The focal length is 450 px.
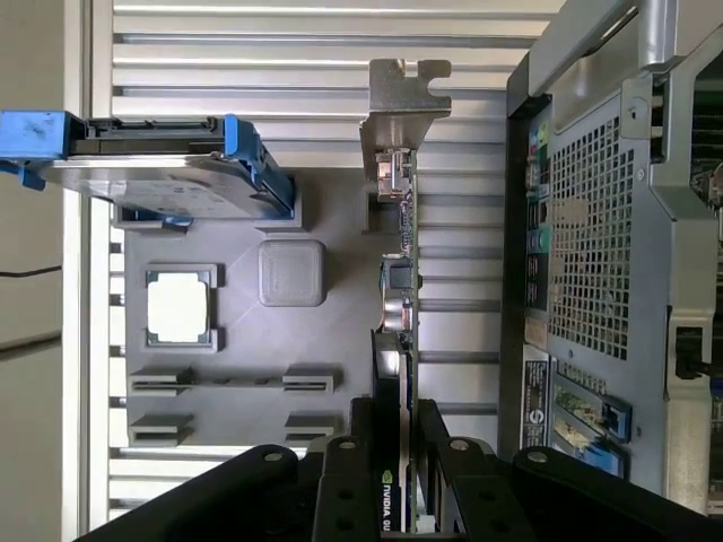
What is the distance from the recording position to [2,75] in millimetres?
1191

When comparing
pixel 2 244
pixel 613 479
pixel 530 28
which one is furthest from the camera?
pixel 2 244

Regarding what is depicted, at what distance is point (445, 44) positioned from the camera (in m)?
0.330

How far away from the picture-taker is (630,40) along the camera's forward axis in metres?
0.185

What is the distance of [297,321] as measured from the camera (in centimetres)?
33.1

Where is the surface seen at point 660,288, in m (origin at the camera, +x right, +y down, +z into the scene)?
(0.115, 0.005, 0.170)

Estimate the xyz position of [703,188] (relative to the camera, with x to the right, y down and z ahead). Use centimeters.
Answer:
(23.9, -6.1, 30.9)

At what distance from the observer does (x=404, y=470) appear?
152 mm

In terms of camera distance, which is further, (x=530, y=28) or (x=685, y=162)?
(x=530, y=28)

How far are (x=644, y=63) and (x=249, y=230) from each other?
253 mm

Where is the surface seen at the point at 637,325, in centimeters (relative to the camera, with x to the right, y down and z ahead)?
(11.5, 2.1, 18.4)

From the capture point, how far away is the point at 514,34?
0.328 meters

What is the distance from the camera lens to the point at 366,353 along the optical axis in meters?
0.333

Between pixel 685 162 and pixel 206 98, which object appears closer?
pixel 685 162

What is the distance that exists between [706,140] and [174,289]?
0.389 meters

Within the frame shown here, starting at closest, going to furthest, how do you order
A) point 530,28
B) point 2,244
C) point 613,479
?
1. point 613,479
2. point 530,28
3. point 2,244

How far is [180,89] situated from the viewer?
0.334 meters

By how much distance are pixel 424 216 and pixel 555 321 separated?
12.0cm

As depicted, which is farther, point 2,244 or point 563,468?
point 2,244

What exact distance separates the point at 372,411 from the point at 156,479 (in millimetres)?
278

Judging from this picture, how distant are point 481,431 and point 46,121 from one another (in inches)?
12.73

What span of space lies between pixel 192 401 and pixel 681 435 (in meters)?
0.300

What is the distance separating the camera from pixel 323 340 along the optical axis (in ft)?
1.090
